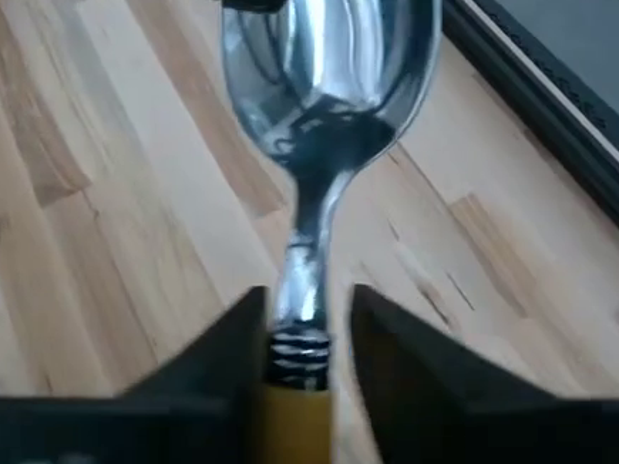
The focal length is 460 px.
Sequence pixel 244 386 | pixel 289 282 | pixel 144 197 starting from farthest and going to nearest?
pixel 144 197 → pixel 289 282 → pixel 244 386

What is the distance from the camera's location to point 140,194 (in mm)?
336

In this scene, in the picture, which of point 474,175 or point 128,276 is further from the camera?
point 474,175

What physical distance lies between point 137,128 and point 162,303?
144 mm

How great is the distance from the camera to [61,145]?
1.136ft

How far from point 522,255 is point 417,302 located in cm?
8.5

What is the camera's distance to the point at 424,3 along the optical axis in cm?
10.1

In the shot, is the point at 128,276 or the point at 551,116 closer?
the point at 128,276

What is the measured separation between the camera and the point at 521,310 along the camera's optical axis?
324mm

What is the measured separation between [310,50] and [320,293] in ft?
0.17

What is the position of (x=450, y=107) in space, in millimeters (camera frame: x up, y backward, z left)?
(100, -384, -112)

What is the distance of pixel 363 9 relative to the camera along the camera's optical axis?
0.10 m

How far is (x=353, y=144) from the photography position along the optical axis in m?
0.10

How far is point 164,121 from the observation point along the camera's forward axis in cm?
36.1

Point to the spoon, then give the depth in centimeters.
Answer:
(332, 54), 9.7 centimeters

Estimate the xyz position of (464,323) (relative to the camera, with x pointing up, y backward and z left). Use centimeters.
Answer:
(-6.1, -31.8, -10.1)

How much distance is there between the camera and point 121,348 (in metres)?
0.29

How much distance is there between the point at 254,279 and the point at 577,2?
184.8 centimetres
